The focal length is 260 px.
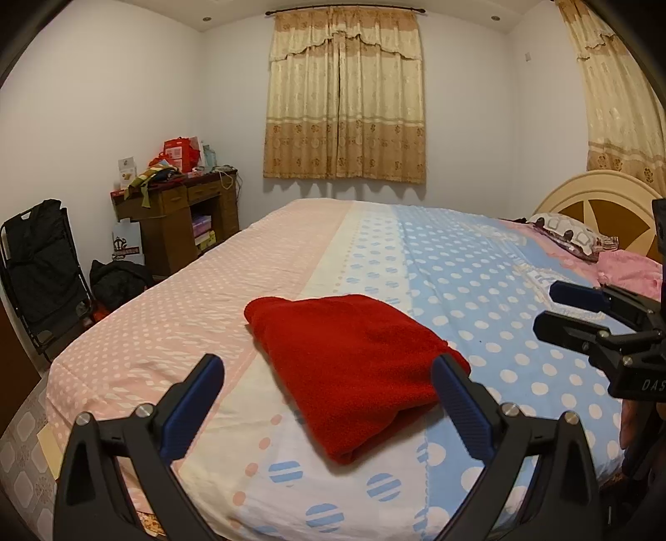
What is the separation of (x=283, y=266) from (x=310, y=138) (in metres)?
1.917

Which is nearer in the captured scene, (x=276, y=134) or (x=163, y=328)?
(x=163, y=328)

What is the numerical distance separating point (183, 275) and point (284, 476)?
1.781ft

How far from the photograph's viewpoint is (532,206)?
157.1cm

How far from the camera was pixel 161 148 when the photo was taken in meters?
1.814

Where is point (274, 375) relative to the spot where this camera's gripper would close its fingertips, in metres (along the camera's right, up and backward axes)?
(-0.067, -0.084, -0.180)

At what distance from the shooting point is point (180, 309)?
436 mm

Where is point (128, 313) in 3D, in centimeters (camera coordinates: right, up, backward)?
(-40.9, -6.1, -41.1)

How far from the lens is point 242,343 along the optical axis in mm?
366

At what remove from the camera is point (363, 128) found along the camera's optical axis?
1.934m

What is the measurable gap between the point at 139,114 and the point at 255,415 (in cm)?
255.6

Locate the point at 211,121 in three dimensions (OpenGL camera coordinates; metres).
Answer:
(-1.245, 1.766, -2.149)

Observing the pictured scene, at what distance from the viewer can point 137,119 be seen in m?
1.408

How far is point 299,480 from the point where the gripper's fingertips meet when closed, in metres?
0.155

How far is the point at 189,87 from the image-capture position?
6.074 ft

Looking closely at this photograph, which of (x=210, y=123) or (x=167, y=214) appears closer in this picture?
(x=167, y=214)

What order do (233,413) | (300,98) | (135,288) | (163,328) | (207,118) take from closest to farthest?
(233,413), (163,328), (135,288), (300,98), (207,118)

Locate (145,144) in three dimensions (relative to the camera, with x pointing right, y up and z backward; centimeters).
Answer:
(-163.0, 126.6, -161.6)

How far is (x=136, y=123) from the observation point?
142.4 cm

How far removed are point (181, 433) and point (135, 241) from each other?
205.8 cm

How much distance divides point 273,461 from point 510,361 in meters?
0.356

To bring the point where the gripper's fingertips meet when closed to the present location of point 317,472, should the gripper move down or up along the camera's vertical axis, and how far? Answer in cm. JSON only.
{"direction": "down", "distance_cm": 14.0}

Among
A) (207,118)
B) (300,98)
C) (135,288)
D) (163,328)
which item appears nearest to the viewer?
(163,328)

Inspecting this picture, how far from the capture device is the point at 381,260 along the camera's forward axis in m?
0.669

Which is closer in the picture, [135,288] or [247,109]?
[135,288]

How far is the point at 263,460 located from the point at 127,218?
2048 mm

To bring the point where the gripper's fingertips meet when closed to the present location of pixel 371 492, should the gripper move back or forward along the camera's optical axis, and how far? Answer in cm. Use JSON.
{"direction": "forward", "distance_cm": 3.7}
